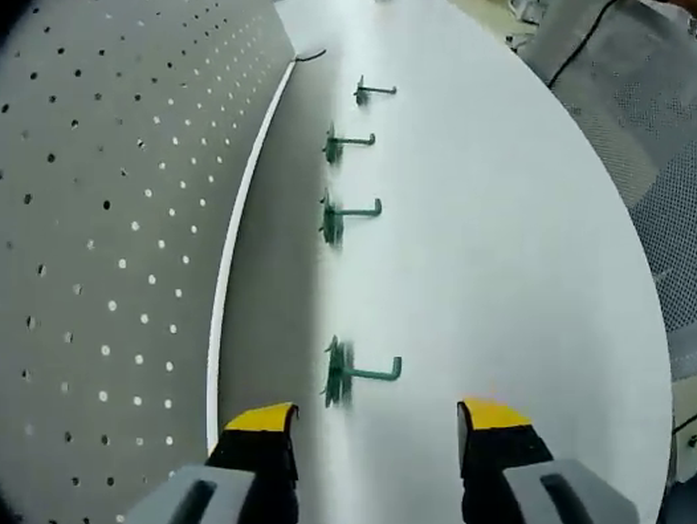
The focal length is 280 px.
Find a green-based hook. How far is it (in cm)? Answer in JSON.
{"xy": [341, 373], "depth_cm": 16.2}
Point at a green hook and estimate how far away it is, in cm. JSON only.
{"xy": [362, 92], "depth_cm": 27.2}
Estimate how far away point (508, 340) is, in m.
0.156
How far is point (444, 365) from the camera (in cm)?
15.9
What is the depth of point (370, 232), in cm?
20.4
